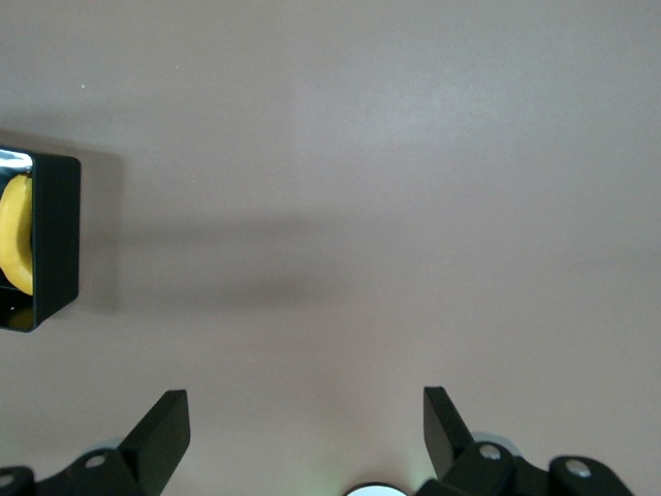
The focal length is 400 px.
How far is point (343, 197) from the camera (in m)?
0.577
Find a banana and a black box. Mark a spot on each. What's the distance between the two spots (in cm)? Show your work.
Banana: pixel (17, 196), depth ≈ 51.5 cm
Black box: pixel (56, 173), depth ≈ 52.1 cm
Offset across the image ≈ 5.7 cm
Depth offset = 52.1 − 51.5 = 0.6 cm
Total distance = √(offset across the image² + depth offset²) = √(5.7² + 0.6²) = 5.7 cm
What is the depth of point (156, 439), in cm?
12.2
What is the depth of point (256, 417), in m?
0.670
